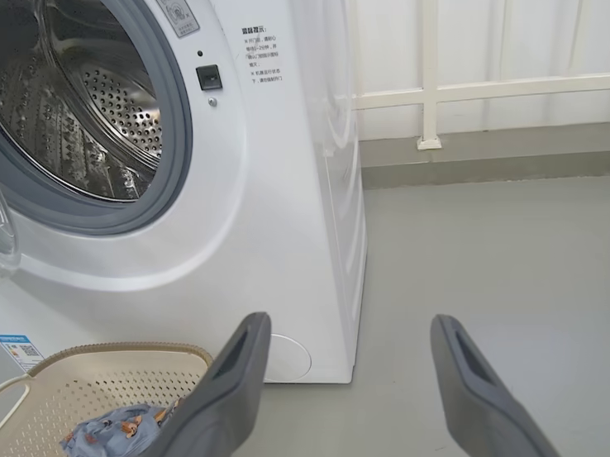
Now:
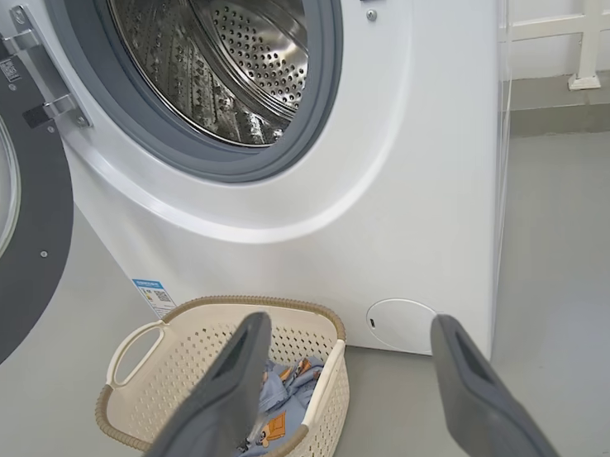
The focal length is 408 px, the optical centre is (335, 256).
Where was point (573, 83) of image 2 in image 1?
[420, 144]
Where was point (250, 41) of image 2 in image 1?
[122, 102]
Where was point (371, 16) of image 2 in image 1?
[212, 103]
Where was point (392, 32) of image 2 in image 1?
[230, 116]
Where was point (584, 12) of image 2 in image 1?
[423, 87]
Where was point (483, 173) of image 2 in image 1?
[314, 225]
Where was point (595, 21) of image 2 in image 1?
[432, 94]
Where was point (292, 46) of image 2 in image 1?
[158, 110]
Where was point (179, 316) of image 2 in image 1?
[47, 369]
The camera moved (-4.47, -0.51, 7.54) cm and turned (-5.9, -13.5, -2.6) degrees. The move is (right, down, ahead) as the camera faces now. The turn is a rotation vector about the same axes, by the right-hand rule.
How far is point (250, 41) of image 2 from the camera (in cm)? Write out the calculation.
Same point in image 1: (122, 102)
Lens distortion: small
Without the rotation = (122, 102) rotated by (5.9, 13.5, 2.6) degrees = (234, 61)
Disparity in y = 61 - 41 = 20 px
Pixels from centre = 61 - 256 = -195 px
Depth = (focal length * move down - pixels from centre * move ahead) / disparity = (408 * (-0.51) - (-195) * 7.54) / 20 = (-208.08 - (-1470.3)) / 20 = 1262.22 / 20 = 63.1 cm
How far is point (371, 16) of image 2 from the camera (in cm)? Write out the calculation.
Same point in image 1: (212, 103)
Lens distortion: small
Without the rotation = (212, 103) rotated by (5.9, 13.5, 2.6) degrees = (316, 57)
Disparity in x = 316 - 371 = -55 px
Pixels from centre = 316 - 335 = -19 px
Depth = (focal length * move right - pixels from centre * move ahead) / disparity = (408 * (-4.47) - (-19) * 7.54) / (-55) = (-1823.76 - (-143.26)) / (-55) = -1680.5 / (-55) = 30.6 cm
